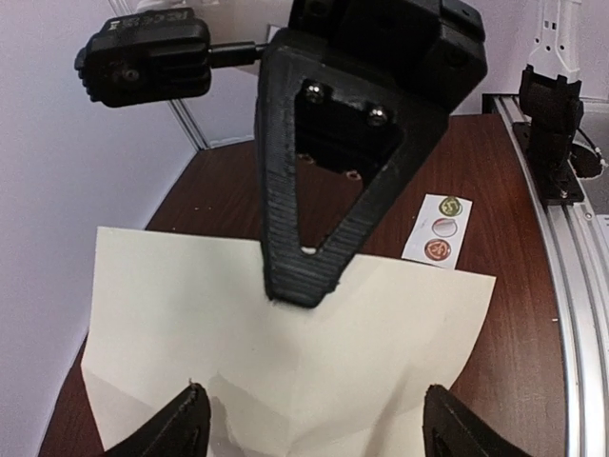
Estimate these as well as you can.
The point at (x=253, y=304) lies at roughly 93 mm from the camera.
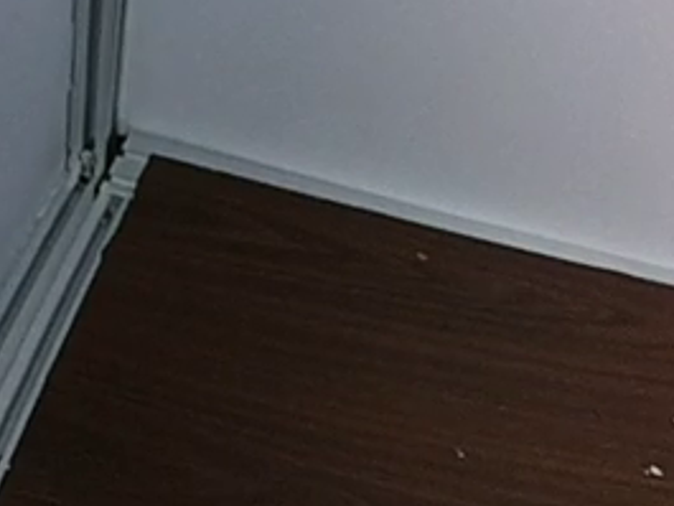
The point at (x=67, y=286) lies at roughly 500 mm from the camera.
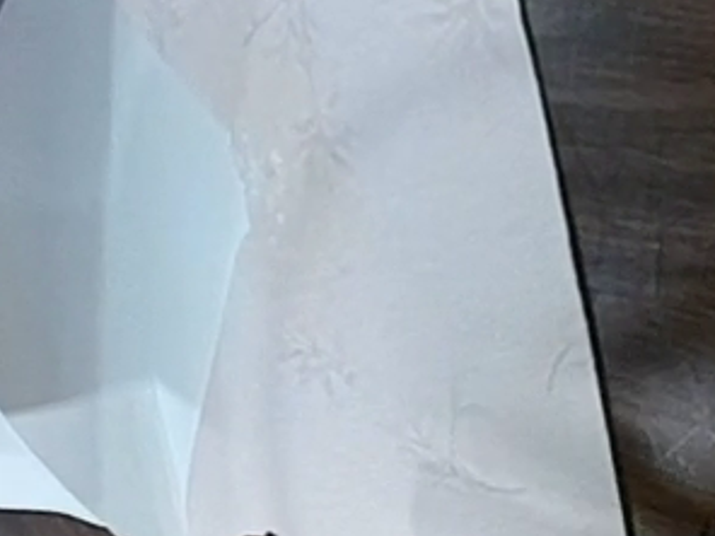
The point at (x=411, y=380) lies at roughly 128 mm from the camera.
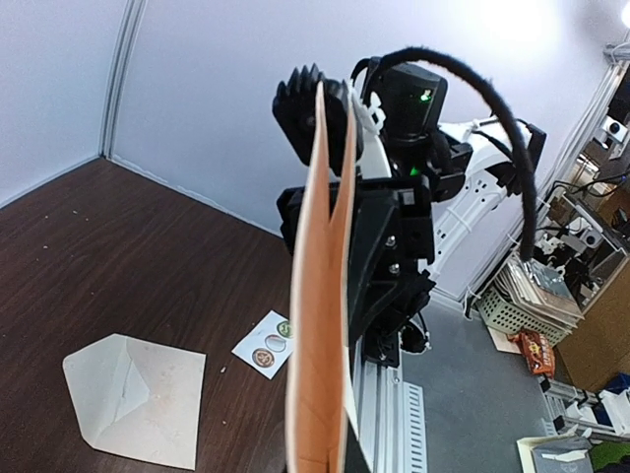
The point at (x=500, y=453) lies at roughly 436 mm from the camera.
